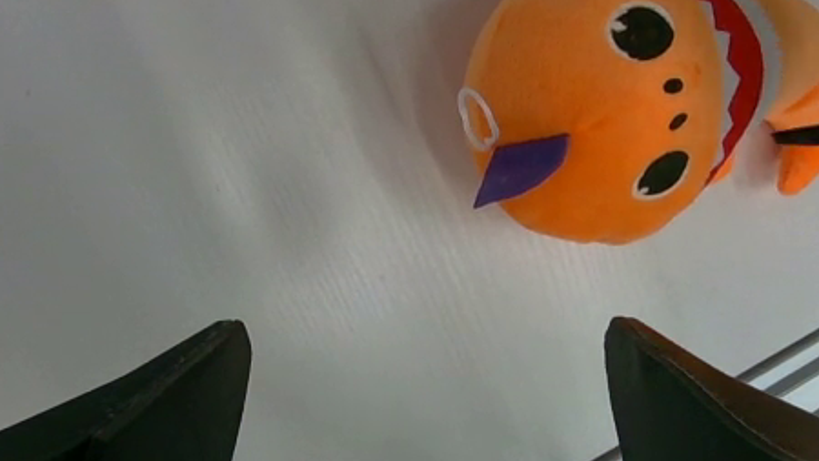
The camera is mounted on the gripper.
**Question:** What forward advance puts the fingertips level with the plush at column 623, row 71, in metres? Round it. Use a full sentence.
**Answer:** The gripper's remaining advance to be level with the plush at column 623, row 71 is 0.12 metres.

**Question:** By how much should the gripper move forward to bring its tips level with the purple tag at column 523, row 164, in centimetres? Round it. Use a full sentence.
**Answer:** To be level with the purple tag at column 523, row 164, the gripper must still advance 10 centimetres.

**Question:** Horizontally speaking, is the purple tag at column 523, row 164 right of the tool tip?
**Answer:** Yes.

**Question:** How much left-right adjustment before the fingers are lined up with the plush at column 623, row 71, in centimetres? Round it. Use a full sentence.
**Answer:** To line the gripper up with the plush at column 623, row 71, it needs to move 7 centimetres to the right.

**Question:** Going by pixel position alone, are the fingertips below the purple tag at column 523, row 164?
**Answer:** Yes.

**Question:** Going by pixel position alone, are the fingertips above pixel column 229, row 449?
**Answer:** Yes.

